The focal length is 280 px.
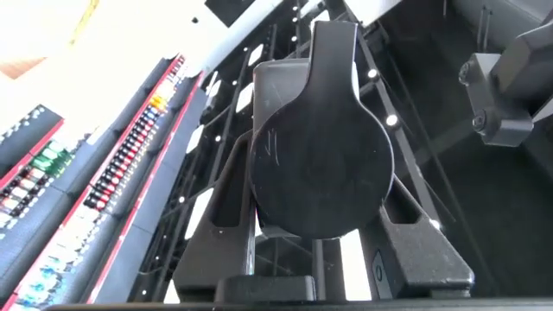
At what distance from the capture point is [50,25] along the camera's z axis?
662 mm
